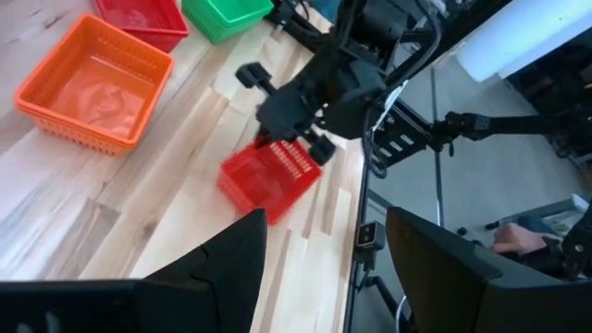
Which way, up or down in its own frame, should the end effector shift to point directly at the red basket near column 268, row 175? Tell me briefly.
Move the gripper down.
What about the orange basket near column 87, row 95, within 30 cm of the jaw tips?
No
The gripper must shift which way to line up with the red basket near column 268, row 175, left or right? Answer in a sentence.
Relative to the end effector, the red basket near column 268, row 175 falls on the left.
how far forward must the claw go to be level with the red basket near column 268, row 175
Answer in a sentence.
Ignoring sideways offset, the red basket near column 268, row 175 is ahead of the fingertips along the gripper's pointing direction by 37.7 cm.
